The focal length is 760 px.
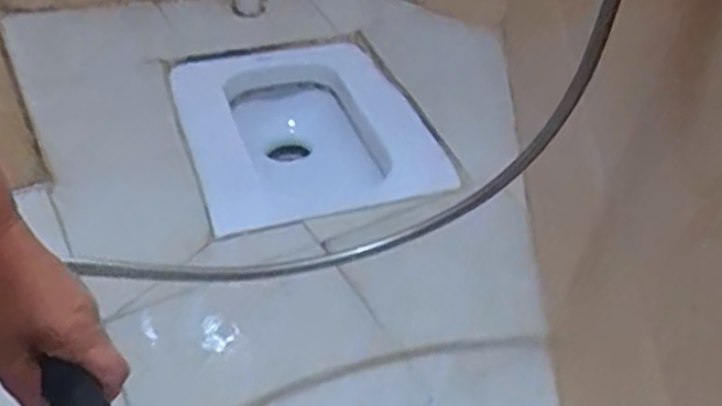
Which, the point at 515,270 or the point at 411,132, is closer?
the point at 515,270

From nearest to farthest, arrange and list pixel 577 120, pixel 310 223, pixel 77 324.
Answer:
pixel 77 324 < pixel 577 120 < pixel 310 223

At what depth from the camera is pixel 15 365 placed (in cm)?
43.0

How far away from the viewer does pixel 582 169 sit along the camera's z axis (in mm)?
805

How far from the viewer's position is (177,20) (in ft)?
4.693

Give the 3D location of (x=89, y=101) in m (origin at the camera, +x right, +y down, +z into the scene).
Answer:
(-0.473, -0.177, 1.361)

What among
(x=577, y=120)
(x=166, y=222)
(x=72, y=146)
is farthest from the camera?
(x=72, y=146)

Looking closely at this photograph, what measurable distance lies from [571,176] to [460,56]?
51.1cm

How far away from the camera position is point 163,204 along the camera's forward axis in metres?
1.201

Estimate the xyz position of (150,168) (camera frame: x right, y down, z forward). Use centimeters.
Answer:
(-33.5, -5.5, 123.8)

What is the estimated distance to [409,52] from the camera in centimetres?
137.9

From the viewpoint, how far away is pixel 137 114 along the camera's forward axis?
51.96 inches

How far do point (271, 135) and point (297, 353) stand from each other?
0.572 meters

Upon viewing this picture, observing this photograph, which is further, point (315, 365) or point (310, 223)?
point (310, 223)

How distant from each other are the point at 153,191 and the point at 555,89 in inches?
25.06

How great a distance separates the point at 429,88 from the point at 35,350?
1.032 meters

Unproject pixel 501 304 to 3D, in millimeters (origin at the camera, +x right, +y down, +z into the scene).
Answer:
(171, 123, 916)

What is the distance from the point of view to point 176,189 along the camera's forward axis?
1186 mm

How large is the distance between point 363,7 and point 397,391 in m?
0.817

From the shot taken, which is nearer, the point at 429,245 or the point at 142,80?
the point at 429,245

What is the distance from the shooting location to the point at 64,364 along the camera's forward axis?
0.434 meters

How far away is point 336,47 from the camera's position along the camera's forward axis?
1386mm

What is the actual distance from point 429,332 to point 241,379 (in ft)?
0.761
